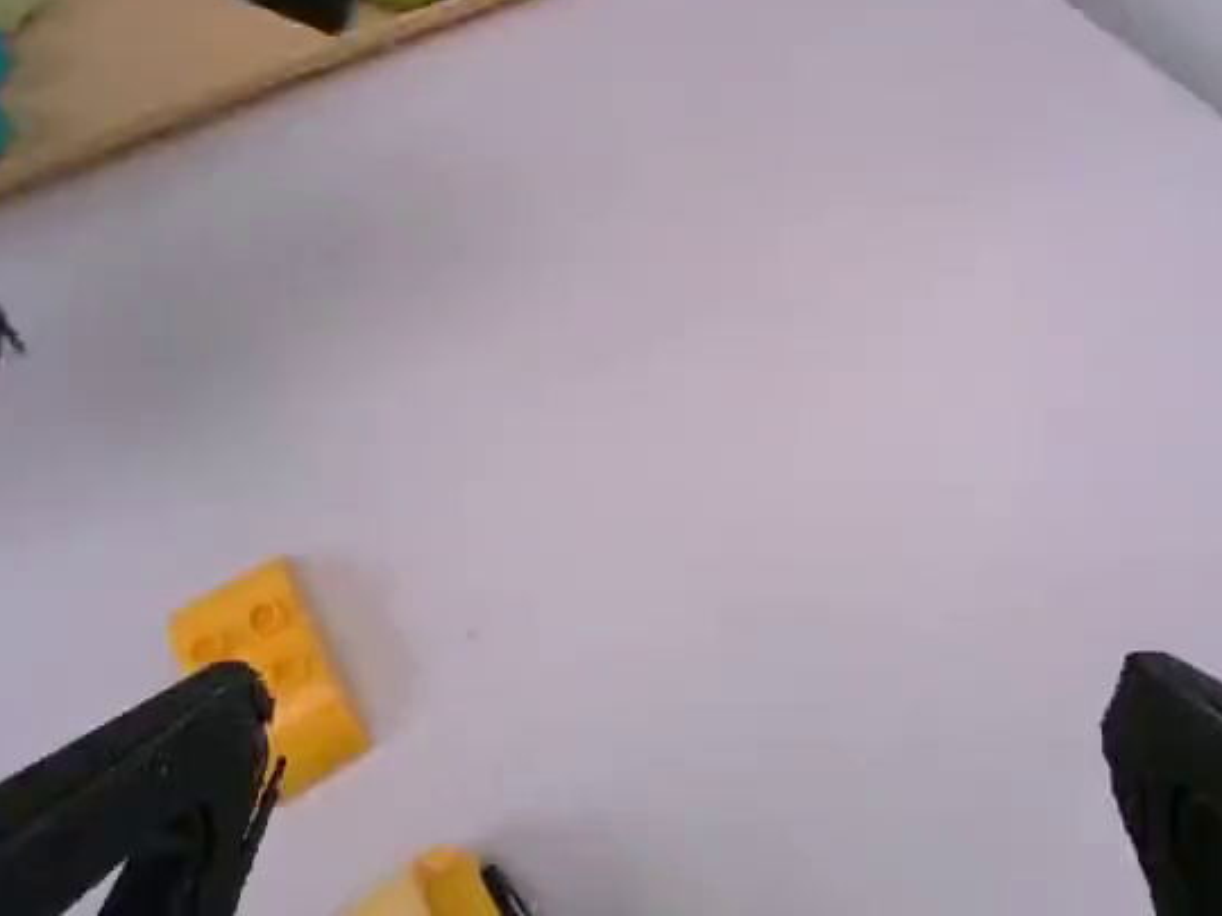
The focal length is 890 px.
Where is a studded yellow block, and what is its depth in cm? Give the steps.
Position in the image: (255, 620)
Edge pixels: (220, 587), (321, 777)
Apparent span = √((321 - 220)² + (777 - 587)²) = 215 px
Real span ≈ 5.8 cm
Depth = focal length · real span / apparent span = 890 · 5.8 / 215 = 24.0 cm
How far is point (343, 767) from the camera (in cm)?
23.8
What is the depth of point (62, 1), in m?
0.38
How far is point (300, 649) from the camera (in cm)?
23.3
